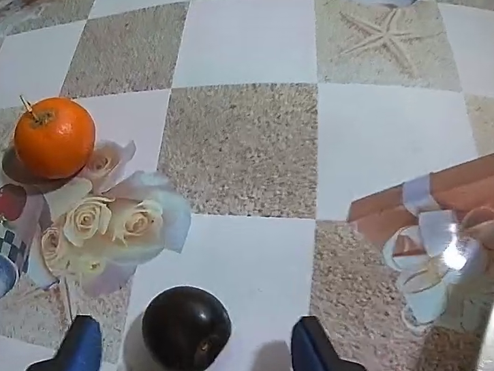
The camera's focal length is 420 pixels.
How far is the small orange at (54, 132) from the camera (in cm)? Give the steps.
Actual size ≈ 3.5 cm
Edges: (54, 97), (54, 179)
Size in pixels = 179 - 97 = 82 px
Distance = focal length × actual size / size in pixels = 420 × 3.5 / 82 = 17.9 cm
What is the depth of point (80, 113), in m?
0.173
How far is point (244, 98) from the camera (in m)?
0.175
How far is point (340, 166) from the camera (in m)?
0.152
